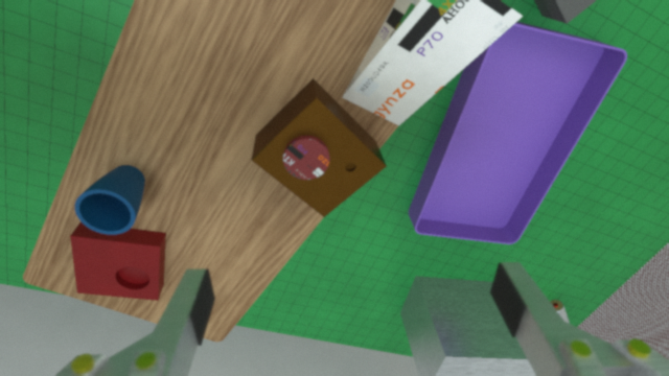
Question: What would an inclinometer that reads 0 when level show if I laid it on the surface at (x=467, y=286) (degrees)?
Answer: Roughly 90 deg

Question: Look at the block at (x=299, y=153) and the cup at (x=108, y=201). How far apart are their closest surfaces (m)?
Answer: Roughly 0.104 m

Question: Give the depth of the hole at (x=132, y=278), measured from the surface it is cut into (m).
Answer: Roughly 0.008 m

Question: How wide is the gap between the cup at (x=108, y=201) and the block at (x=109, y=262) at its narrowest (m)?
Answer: Roughly 0.041 m

